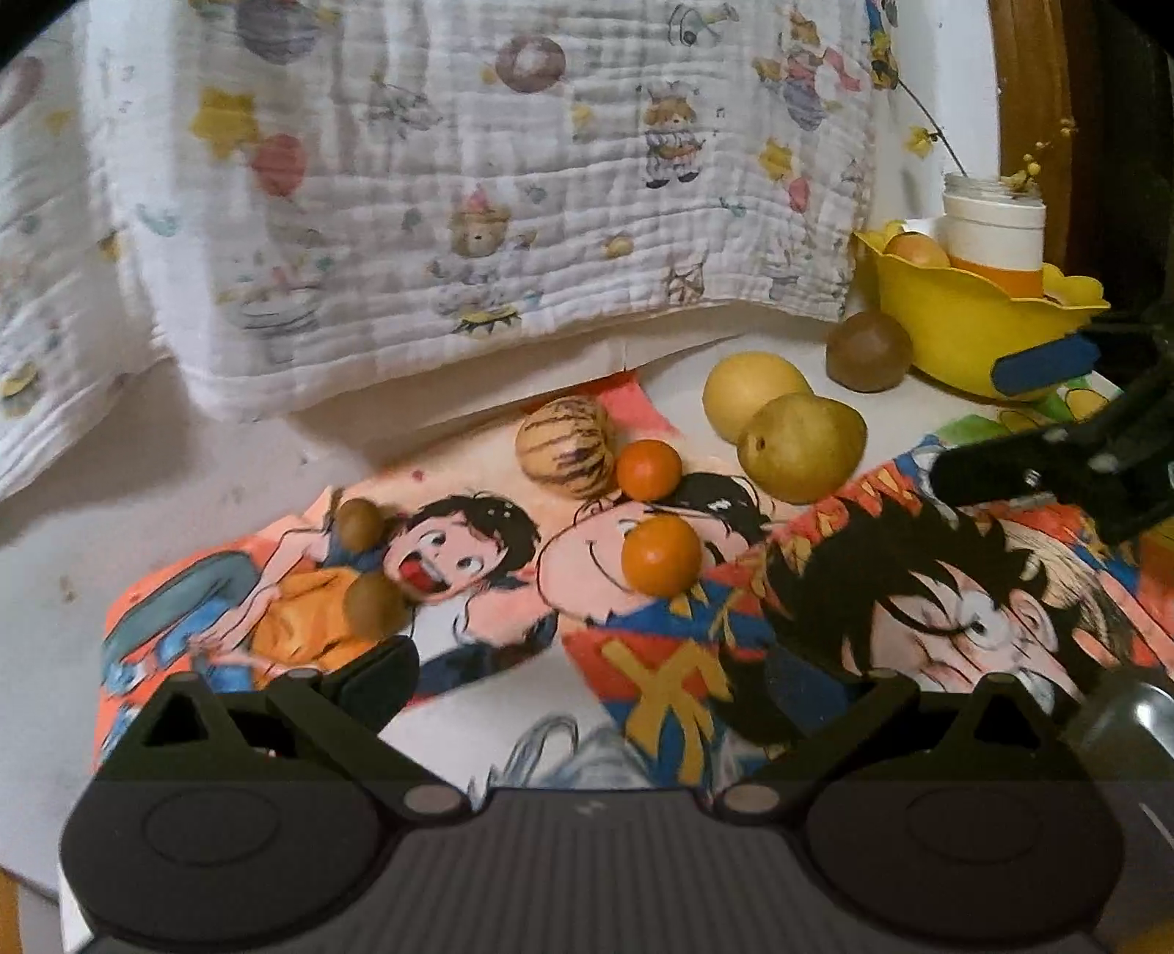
(1) Hey, could you tell me where the striped melon sits relative to the gripper camera? Give me x, y, z in centimetres, with the axes defined as x right, y down, z forward.
Solution: (-1.3, -2.9, 26.0)
